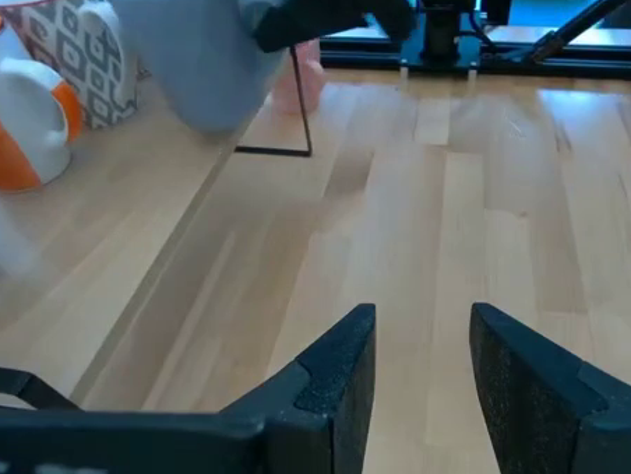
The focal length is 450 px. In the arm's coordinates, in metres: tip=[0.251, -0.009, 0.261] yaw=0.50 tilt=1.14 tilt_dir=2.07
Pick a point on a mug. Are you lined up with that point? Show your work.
Mug: pixel (4, 105)
Going straight down, the gripper lands: below the picture
Offset right in the picture: about -0.253 m
Offset up in the picture: about 0.201 m
Picture right, in the arm's axes = (cos(yaw), sin(yaw)) = (cos(0.50), sin(0.50)) = (0.878, 0.479)
Picture up, in the arm's axes = (-sin(yaw), cos(yaw)) = (-0.479, 0.878)
Move = offset right * picture right + offset up * picture up = -0.253 * (0.878, 0.479) + 0.201 * (-0.479, 0.878) = (-0.318, 0.055) m
New position = tip + move = (0.251, -0.009) + (-0.318, 0.055) = (-0.067, 0.046) m
Distance to move = sqrt((-0.318)^2 + 0.055^2) = 0.323 m
Lined up (within 0.02 m)? 0.323 >= 0.02, so no
